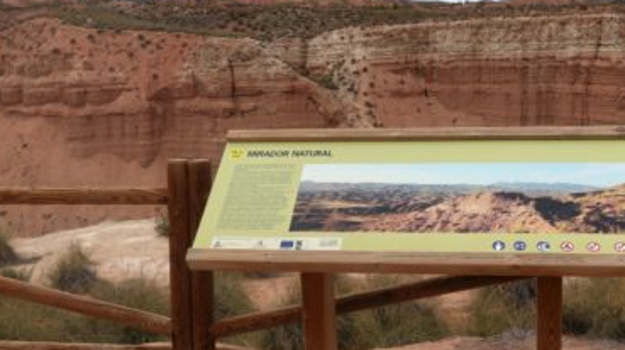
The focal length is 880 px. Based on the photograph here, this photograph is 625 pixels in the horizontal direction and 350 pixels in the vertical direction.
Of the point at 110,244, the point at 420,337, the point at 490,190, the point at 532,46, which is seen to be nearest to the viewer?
the point at 490,190

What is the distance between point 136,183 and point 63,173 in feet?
7.15

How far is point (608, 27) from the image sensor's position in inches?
846

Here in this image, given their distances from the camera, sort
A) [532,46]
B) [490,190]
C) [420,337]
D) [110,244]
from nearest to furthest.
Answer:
[490,190], [420,337], [110,244], [532,46]

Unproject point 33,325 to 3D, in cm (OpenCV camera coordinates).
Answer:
(-265, 143, 837)

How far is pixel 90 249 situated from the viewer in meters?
14.7

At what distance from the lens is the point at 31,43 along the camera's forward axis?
1088 inches

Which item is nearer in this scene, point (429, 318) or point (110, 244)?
point (429, 318)

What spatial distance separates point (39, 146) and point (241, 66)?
644 centimetres

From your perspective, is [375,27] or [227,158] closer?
[227,158]

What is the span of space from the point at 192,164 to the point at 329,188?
980 millimetres

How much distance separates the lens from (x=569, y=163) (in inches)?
171

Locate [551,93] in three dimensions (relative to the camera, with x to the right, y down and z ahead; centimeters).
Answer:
(601, -204, 2198)

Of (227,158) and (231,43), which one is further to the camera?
(231,43)

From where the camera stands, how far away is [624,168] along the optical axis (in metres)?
4.27

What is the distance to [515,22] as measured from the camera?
22.5m

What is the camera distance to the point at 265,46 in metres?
25.7

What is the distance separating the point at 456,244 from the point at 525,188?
465mm

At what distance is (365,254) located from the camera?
13.7 ft

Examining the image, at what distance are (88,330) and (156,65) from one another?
17222mm

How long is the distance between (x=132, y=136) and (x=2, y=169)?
158 inches

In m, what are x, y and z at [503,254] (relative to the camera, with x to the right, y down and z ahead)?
(0.89, 0.37, 4.05)

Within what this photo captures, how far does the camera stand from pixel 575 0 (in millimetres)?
61077
